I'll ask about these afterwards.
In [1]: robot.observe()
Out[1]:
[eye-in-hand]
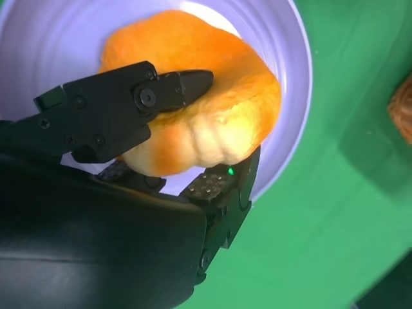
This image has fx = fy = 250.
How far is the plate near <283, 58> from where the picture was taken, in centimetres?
About 17.4 cm

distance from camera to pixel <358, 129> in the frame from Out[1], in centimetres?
About 24.0 cm

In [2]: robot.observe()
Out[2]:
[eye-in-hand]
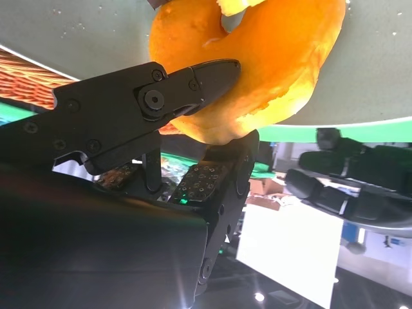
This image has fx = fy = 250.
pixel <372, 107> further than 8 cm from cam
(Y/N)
Y

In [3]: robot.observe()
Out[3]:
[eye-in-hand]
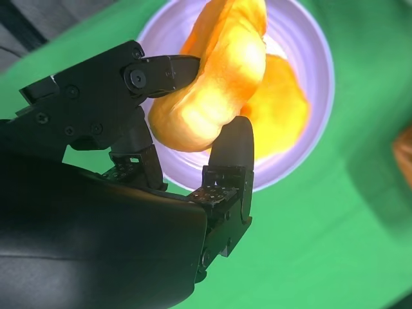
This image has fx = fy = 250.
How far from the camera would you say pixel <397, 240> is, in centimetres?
About 34.9 cm

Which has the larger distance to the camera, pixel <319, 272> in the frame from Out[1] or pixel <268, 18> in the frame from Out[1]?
Pixel <319, 272> in the frame from Out[1]

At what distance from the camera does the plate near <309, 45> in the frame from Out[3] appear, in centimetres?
About 23.3 cm

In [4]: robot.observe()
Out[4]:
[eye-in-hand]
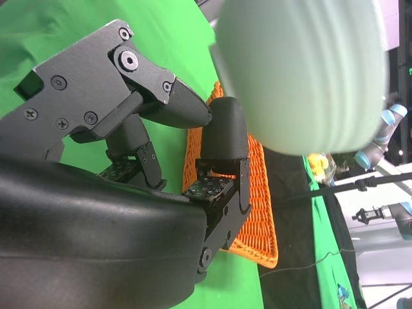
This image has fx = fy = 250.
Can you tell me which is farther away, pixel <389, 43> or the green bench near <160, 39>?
Pixel <389, 43>

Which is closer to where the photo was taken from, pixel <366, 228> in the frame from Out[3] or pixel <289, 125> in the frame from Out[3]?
Pixel <289, 125> in the frame from Out[3]

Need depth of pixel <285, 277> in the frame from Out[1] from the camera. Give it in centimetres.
About 30.7 cm

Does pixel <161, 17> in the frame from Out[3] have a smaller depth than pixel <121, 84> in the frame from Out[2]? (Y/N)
N

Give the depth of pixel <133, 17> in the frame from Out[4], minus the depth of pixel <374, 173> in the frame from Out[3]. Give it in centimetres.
11.5 cm

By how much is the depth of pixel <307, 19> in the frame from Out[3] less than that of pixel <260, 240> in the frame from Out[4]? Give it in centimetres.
20.3 cm

